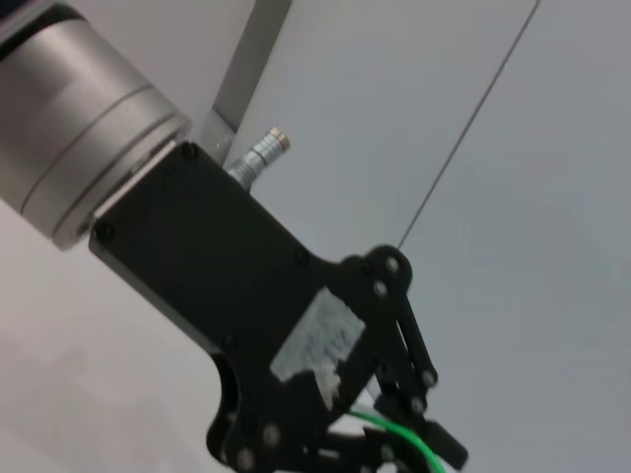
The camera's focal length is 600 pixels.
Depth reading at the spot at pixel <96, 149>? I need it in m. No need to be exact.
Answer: Around 0.11m.
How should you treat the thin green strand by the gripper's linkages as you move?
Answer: Move the linkages slowly and make sure the green strand doesn't get pinched or snagged between them.
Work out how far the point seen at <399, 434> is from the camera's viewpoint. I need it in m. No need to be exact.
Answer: Roughly 0.12m from the viewpoint.
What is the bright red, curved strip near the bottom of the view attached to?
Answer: The curved strip near the bottom is green, not red, and it runs in among the black gripper parts.
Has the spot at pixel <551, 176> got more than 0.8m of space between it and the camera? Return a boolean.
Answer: false
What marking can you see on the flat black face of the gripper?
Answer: There is a pale, ragged-edged patch that looks like a worn or torn sticker.
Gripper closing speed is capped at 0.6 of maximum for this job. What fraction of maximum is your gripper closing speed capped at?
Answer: 0.6 of maximum
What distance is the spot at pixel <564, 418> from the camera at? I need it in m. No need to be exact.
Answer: Maybe 0.40m.
